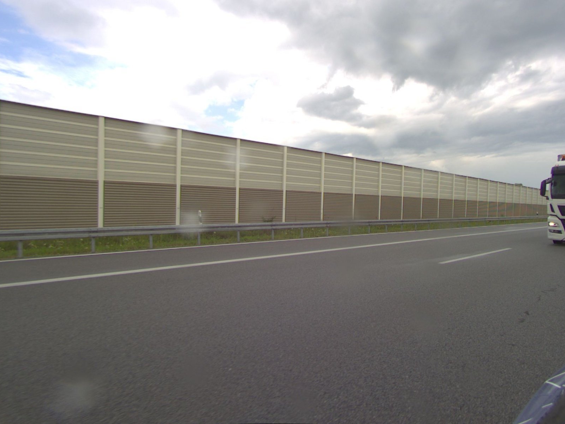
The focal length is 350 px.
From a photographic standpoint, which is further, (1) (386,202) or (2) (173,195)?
(1) (386,202)

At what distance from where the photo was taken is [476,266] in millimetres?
9075

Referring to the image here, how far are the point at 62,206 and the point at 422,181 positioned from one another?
33530 mm

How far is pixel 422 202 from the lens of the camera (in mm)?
37853

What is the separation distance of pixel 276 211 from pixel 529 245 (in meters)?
14.4

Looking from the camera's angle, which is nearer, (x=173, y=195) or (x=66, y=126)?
(x=66, y=126)

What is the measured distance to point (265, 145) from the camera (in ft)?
77.5

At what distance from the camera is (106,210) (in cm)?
1703

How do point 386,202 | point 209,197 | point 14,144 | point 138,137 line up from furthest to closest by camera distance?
1. point 386,202
2. point 209,197
3. point 138,137
4. point 14,144

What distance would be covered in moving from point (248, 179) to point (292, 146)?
14.9 ft

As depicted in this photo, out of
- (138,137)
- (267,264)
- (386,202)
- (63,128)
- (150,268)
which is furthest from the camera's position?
(386,202)

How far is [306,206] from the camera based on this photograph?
86.0ft

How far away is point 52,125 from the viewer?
611 inches

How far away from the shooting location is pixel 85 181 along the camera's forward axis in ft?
53.7

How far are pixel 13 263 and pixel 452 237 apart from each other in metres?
17.6

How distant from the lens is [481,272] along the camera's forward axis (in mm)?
8219

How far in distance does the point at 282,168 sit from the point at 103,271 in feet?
58.5

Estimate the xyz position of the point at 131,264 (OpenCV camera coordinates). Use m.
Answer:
(-3.88, 1.29, 8.94)

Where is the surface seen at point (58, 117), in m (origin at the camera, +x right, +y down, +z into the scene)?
(-10.22, -4.13, 15.69)

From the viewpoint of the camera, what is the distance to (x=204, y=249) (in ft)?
39.4

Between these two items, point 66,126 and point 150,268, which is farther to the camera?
point 66,126

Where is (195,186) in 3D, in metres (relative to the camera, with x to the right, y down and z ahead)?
(-5.04, -1.44, 20.14)

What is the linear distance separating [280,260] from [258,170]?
14.3 m
